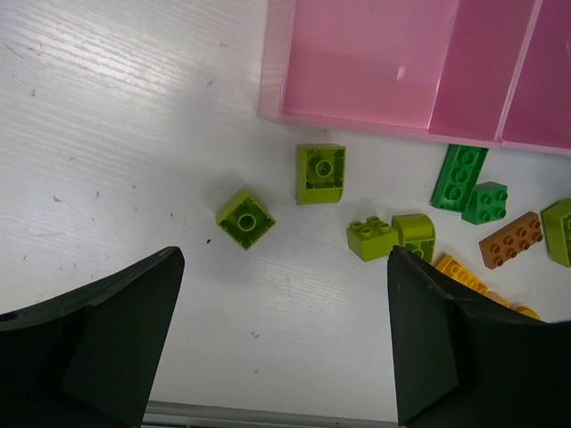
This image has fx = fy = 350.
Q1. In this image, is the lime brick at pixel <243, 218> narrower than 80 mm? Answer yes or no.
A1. Yes.

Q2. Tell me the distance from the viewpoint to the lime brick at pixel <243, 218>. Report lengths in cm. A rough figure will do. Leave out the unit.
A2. 26

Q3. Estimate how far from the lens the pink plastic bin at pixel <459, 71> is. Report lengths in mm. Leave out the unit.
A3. 259

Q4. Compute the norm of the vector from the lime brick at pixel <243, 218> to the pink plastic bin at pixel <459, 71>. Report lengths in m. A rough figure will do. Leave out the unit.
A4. 0.19

